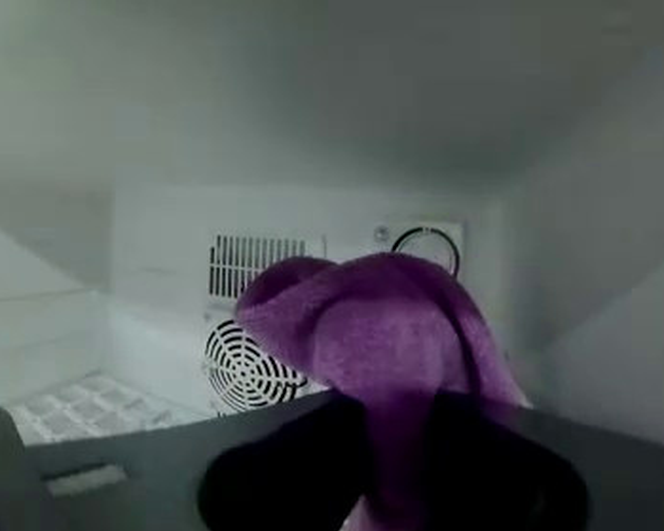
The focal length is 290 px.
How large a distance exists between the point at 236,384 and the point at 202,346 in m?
0.040

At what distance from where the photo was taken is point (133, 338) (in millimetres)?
247

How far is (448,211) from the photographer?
16.4 centimetres

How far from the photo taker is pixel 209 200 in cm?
21.2

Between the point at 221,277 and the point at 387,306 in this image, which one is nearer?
the point at 387,306

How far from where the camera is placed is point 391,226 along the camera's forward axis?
0.175 m

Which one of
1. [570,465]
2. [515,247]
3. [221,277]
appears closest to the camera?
[570,465]

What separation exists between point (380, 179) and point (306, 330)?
0.107 metres

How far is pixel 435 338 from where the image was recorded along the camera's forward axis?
9.0cm

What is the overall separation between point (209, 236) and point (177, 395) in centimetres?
14.5

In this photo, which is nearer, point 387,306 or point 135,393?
point 387,306

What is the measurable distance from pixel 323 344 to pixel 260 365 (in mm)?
120

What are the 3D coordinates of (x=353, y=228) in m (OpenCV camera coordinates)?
(0.014, -0.024, 0.182)

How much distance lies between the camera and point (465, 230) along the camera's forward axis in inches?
6.35

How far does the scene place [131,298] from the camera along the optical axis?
24.4cm

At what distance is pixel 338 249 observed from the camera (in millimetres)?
186

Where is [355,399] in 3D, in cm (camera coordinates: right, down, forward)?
(0.7, 4.6, 9.4)

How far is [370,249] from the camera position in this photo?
0.180 meters

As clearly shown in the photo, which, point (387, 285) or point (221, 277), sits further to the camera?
point (221, 277)

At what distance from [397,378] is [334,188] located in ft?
0.417

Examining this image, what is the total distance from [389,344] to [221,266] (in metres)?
0.161

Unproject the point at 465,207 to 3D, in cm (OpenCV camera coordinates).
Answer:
(8.1, -3.6, 16.1)

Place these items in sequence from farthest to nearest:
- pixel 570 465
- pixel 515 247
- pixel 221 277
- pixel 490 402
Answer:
pixel 221 277
pixel 515 247
pixel 490 402
pixel 570 465
